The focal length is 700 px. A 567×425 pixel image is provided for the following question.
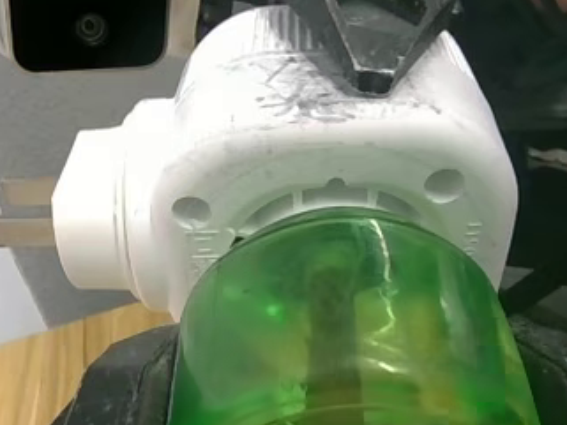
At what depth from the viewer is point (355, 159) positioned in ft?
0.298

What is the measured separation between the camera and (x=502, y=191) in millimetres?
95

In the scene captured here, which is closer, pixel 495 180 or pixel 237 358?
pixel 237 358

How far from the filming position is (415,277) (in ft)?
0.252

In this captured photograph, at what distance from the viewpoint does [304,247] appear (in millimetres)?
82

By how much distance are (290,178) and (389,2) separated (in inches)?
1.32

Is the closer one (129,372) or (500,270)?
(129,372)

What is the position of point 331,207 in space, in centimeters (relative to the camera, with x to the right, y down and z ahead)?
(0.6, -0.1, 8.9)

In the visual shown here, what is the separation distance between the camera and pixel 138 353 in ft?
0.271

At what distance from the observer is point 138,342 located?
3.37 inches

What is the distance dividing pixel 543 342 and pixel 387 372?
25mm

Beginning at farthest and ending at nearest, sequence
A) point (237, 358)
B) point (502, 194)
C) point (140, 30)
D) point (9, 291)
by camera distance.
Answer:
point (9, 291) > point (140, 30) > point (502, 194) > point (237, 358)

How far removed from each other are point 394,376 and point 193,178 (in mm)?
41

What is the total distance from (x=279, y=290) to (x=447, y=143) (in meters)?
0.030

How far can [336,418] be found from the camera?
68 mm

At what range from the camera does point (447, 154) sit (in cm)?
9.0

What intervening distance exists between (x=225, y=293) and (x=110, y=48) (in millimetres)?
115

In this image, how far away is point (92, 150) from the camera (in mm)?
123

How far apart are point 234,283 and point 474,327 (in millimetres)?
28

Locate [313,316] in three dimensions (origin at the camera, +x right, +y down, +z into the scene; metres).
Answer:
(0.003, 0.011, 0.074)

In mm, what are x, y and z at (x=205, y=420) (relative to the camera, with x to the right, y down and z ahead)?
(-8, 21, 69)

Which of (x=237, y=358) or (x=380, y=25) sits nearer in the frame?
(x=237, y=358)

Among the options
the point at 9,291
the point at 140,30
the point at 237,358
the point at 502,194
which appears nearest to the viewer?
the point at 237,358
